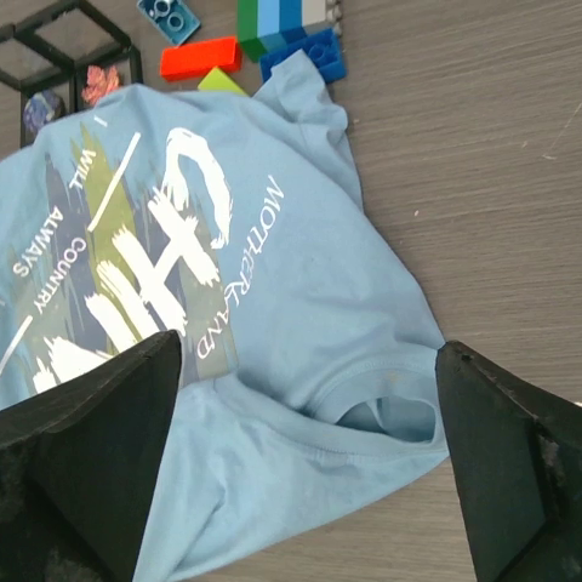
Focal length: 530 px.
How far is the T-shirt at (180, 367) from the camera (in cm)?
43.9
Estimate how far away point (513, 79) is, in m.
0.37
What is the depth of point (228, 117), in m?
0.41
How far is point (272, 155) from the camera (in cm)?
40.6
